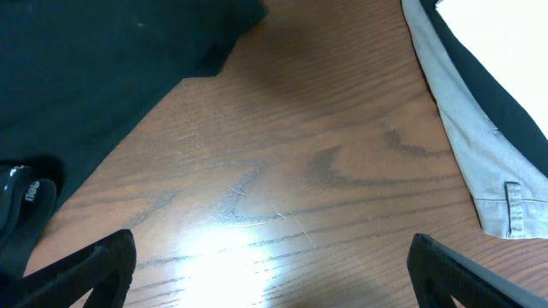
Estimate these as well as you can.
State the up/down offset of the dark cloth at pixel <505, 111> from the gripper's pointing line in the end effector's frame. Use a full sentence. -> In the gripper frame, the vertical correction needed to align with the dark cloth at pixel <505, 111> is 0.6 cm up.
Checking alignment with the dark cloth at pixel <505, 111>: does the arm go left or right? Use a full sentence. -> Measured against the claw, the dark cloth at pixel <505, 111> lies right.
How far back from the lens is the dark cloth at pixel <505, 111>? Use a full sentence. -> Seen from the camera, the dark cloth at pixel <505, 111> lies at a depth of 23.2 cm.
